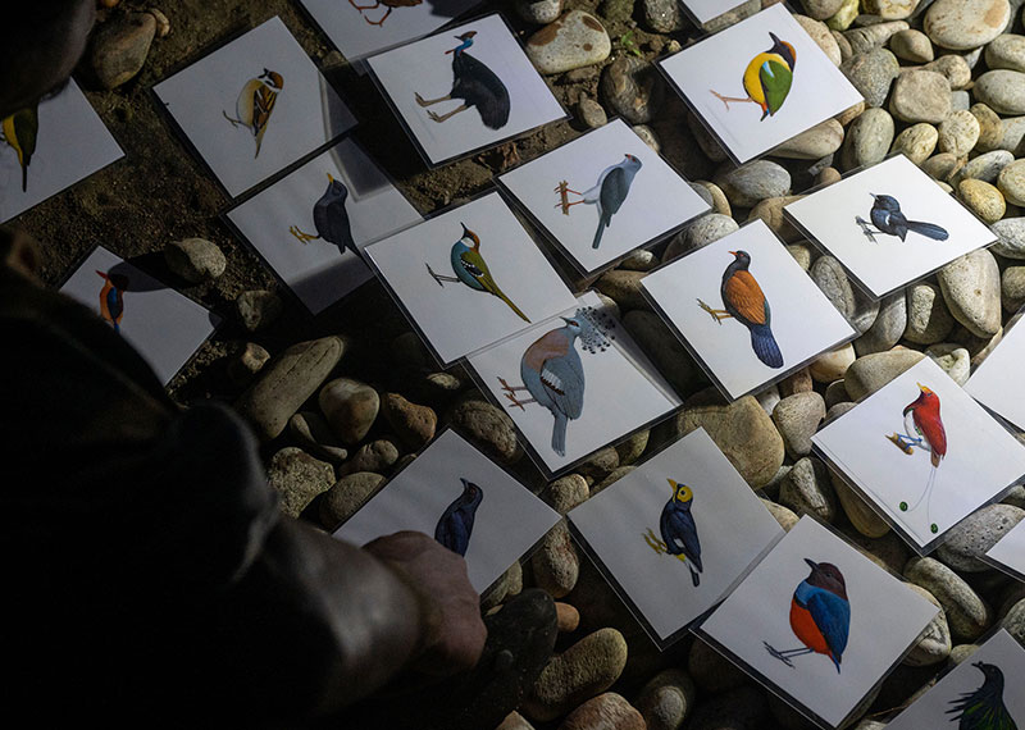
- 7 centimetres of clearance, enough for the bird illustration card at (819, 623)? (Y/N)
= N
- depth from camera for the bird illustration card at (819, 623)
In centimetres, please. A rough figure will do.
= 102
